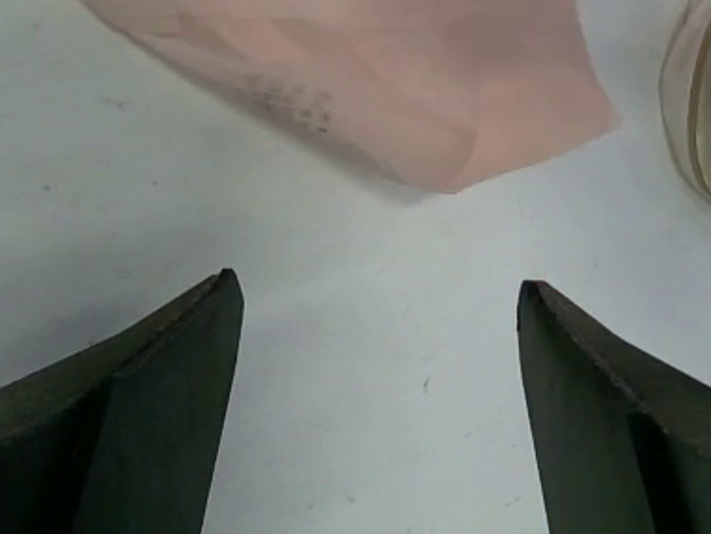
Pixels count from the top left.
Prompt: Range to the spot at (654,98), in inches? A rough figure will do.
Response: approx. 18 inches

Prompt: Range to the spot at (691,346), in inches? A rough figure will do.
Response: approx. 19 inches

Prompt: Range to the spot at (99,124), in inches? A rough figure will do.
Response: approx. 9 inches

